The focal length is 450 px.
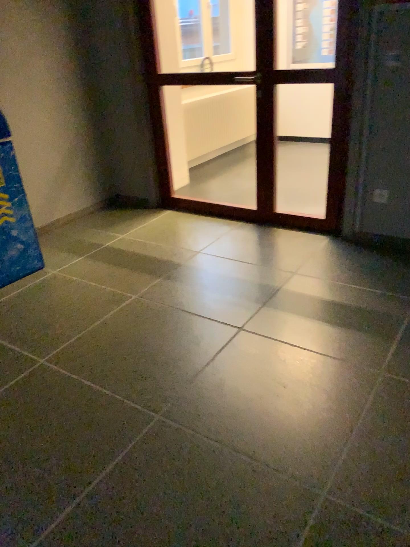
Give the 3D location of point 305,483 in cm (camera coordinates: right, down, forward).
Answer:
(34, 71, 150)

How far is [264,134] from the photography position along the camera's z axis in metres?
3.31

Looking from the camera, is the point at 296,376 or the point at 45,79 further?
the point at 45,79

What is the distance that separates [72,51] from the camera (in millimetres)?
3625

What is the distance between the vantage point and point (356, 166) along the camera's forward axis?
2943mm

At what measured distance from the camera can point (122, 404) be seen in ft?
6.21

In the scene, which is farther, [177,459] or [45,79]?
[45,79]

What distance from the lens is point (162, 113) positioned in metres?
3.81

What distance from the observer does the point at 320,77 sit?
3.07m

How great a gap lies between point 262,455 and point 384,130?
2089 mm

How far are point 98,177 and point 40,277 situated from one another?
1453 millimetres

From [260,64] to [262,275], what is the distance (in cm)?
150

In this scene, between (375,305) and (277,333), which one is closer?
(277,333)

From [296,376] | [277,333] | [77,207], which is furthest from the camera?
[77,207]

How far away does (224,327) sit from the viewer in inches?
92.5

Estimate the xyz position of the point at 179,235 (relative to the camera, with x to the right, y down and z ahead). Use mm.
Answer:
(-192, -252, 3512)

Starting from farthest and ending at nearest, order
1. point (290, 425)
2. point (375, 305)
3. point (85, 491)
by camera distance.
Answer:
point (375, 305), point (290, 425), point (85, 491)

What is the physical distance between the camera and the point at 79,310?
2600 mm

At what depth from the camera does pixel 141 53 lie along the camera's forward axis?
3568 millimetres

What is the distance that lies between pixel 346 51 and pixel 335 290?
1446mm

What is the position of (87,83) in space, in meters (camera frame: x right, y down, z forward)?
(-0.98, -1.56, 3.83)

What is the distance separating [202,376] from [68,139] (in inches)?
102

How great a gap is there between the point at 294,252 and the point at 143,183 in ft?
5.57
